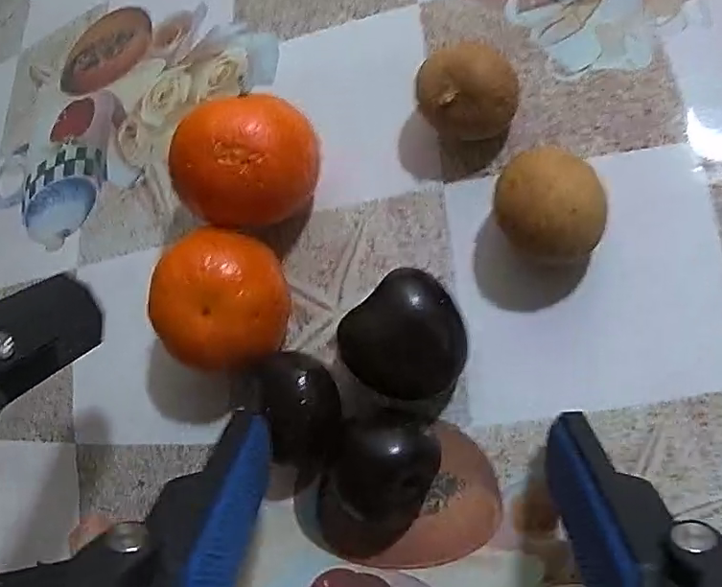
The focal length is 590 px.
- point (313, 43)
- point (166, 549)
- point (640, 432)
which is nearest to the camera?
point (166, 549)

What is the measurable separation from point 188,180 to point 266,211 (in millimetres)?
21

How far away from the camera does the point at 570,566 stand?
117 millimetres

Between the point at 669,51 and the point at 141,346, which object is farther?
the point at 141,346

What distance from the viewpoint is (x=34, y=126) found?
219 mm

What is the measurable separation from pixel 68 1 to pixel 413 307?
23.3 centimetres

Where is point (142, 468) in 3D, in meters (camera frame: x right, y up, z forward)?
(-0.067, -0.053, 0.164)

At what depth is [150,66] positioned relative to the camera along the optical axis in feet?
0.65

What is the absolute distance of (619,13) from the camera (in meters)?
0.14

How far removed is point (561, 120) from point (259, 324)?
0.296 feet

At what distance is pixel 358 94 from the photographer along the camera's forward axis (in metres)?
0.16

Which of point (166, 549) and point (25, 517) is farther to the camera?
point (25, 517)

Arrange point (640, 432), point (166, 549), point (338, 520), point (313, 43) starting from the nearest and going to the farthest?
point (166, 549) < point (640, 432) < point (338, 520) < point (313, 43)

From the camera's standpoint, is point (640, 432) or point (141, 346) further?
point (141, 346)

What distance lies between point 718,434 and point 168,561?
113mm

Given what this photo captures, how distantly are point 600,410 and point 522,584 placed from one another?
45 mm

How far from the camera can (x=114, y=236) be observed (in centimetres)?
18.7

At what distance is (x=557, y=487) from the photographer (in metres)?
0.11

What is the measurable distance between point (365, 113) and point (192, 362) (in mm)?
82

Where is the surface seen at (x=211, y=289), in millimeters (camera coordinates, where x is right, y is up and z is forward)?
(-34, 1, 132)

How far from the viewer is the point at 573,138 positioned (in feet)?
0.45

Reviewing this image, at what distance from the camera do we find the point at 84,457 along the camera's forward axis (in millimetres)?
174

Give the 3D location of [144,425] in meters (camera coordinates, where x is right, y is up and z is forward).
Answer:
(-0.066, -0.040, 0.167)
